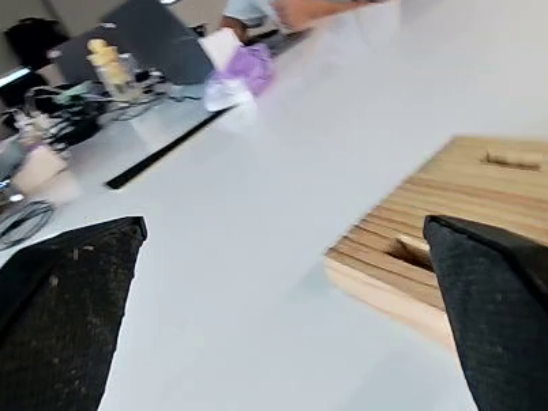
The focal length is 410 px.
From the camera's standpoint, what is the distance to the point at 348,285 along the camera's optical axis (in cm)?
22.8

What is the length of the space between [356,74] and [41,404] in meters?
0.55

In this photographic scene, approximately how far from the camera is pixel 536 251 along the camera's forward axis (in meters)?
0.07

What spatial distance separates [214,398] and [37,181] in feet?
2.35

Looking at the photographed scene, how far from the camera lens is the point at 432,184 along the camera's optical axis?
0.787ft

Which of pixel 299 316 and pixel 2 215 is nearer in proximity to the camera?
pixel 299 316

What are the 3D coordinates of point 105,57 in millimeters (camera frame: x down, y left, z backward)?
(-389, 443, -1080)

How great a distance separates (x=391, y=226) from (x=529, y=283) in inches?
6.56

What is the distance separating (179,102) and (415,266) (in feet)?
2.50

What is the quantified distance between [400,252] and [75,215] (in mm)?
467

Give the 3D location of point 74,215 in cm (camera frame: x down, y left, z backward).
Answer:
(1.4, 26.6, -55.1)

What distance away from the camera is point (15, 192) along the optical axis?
30.24 inches

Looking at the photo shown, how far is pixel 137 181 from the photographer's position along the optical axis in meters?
0.56

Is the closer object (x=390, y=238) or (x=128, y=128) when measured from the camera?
(x=390, y=238)

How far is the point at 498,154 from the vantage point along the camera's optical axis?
0.24 m

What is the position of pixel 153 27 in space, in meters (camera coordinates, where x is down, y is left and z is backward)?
(-0.351, 0.238, -0.808)

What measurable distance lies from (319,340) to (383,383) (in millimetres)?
42

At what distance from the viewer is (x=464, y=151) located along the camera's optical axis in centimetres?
25.2

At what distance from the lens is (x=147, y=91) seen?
1.17 m

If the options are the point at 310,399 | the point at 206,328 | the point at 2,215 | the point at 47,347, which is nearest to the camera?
the point at 47,347

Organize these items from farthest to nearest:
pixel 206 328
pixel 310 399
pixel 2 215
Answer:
1. pixel 2 215
2. pixel 206 328
3. pixel 310 399

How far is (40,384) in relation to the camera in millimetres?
61

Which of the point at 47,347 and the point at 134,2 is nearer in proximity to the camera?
the point at 47,347
